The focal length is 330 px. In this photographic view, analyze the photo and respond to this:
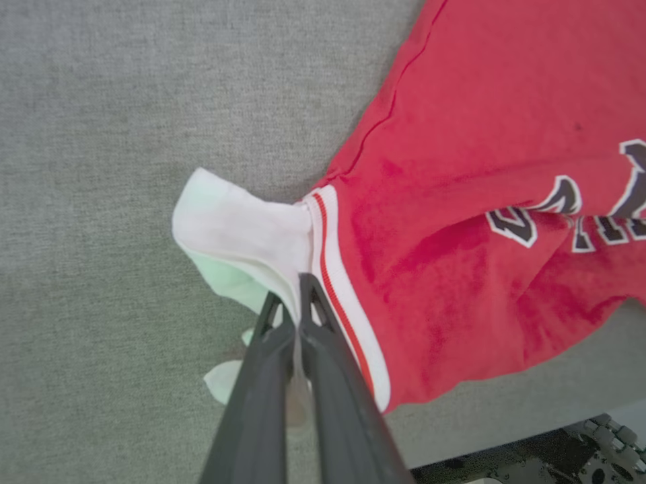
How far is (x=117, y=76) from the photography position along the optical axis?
0.129m

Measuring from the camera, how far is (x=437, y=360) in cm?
14.1

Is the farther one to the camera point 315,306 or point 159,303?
point 159,303

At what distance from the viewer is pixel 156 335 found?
0.452 feet

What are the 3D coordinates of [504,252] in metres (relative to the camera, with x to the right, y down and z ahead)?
(0.078, 0.004, 0.146)

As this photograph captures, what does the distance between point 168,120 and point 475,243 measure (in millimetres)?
142

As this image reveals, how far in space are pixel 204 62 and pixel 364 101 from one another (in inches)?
2.93

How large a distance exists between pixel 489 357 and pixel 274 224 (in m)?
0.109

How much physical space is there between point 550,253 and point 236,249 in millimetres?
139

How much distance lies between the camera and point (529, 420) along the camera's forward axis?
19.3 cm

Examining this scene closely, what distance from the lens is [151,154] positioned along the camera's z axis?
0.436 ft

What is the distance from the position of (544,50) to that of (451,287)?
14.0 centimetres

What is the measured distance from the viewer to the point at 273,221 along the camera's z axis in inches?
4.65

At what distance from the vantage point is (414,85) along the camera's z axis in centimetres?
15.3

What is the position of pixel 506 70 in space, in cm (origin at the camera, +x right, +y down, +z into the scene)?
(9.3, -8.7, 16.7)

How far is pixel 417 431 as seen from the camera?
178mm

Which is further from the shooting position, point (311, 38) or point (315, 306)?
point (311, 38)

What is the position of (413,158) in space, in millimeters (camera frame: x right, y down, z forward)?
(41, -38, 152)

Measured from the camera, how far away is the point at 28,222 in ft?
0.401

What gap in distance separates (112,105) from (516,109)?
0.191 m
